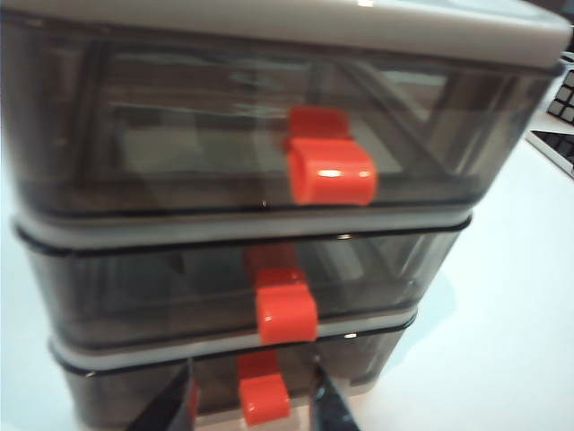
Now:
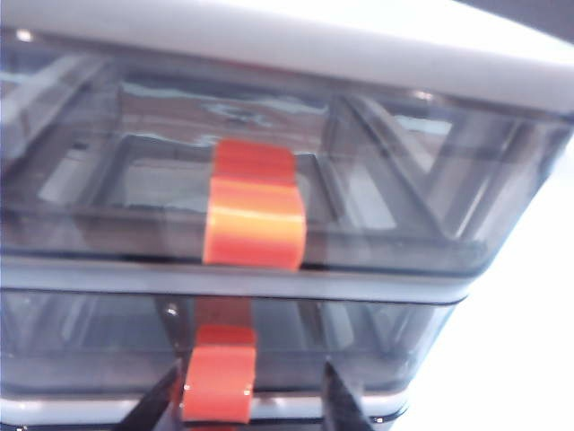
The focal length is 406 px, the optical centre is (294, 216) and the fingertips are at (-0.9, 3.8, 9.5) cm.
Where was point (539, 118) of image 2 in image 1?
[522, 71]
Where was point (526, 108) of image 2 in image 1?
[513, 65]
